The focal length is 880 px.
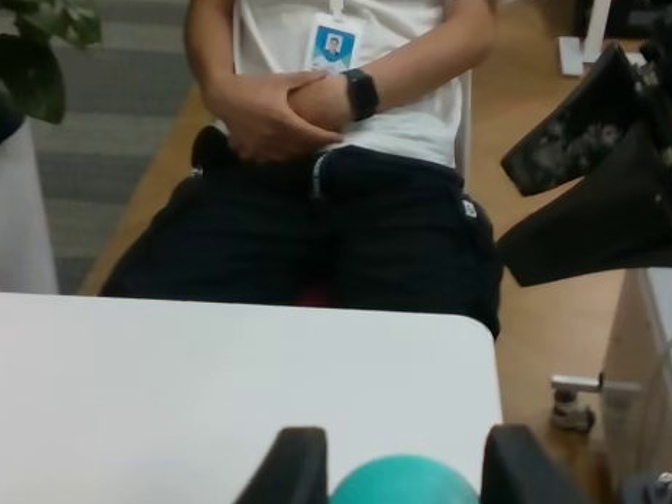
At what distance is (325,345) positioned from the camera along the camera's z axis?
61.5 cm

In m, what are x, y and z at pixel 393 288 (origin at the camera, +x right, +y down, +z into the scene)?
(0.063, 0.040, 0.957)

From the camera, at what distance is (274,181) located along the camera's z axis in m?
1.050

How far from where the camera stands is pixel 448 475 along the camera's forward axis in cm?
11.4

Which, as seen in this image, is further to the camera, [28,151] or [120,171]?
[120,171]

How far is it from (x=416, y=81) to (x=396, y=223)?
196 millimetres

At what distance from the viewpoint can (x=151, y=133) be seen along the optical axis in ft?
7.002

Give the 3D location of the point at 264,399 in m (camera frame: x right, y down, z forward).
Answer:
(-0.046, 0.095, 0.570)

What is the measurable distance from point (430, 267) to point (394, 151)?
181 millimetres

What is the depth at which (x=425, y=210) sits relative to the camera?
1037mm

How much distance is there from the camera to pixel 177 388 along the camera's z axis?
1.897ft

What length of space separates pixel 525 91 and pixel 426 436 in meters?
2.163

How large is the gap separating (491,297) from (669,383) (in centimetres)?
22.0

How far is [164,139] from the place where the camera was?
210.8 centimetres

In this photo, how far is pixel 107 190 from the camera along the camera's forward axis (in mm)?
1907

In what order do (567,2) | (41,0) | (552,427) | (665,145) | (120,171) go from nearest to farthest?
(665,145) → (41,0) → (552,427) → (120,171) → (567,2)

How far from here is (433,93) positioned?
1.153m

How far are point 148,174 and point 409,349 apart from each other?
146.2 cm

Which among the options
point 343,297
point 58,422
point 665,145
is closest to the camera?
point 665,145

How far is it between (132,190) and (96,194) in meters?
0.074

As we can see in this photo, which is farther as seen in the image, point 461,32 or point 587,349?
point 587,349

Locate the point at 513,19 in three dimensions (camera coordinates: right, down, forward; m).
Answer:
(0.620, -0.811, 3.076)

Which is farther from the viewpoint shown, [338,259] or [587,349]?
[587,349]
